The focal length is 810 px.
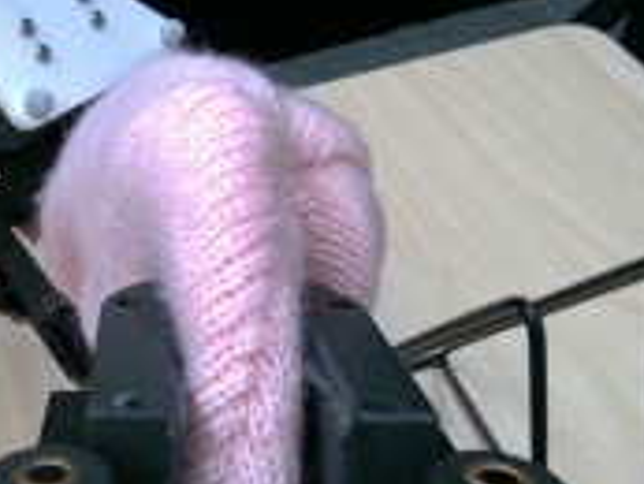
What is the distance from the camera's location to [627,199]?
1.507 ft

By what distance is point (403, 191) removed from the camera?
0.45 m

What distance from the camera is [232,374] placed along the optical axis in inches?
3.24

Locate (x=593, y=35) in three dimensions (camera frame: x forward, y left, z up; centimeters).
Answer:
(56.0, -16.4, 12.8)

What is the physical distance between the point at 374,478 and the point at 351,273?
0.04 meters

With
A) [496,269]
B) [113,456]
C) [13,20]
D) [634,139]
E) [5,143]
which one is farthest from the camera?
[634,139]

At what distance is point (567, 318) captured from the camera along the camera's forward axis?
0.40 m

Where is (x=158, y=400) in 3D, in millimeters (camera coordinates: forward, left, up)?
(75, 16, -15)

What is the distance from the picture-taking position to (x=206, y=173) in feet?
0.30

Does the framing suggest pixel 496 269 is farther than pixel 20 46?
Yes

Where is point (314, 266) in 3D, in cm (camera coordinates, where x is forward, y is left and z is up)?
(11.2, 0.1, -0.3)

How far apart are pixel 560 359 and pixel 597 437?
0.04 m

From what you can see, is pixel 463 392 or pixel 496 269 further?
pixel 496 269

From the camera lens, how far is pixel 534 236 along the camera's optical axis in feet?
1.43

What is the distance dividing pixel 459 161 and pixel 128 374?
405 millimetres

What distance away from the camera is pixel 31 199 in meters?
0.26

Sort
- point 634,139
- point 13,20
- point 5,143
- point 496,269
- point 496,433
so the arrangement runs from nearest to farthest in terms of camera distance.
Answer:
point 13,20, point 5,143, point 496,433, point 496,269, point 634,139

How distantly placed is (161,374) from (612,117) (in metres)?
0.47

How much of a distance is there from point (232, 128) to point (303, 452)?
3.8 centimetres

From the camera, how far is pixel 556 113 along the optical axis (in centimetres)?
50.4

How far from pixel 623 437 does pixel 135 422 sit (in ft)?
1.08

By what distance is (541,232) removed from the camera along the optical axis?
438 millimetres

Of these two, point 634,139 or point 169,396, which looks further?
point 634,139
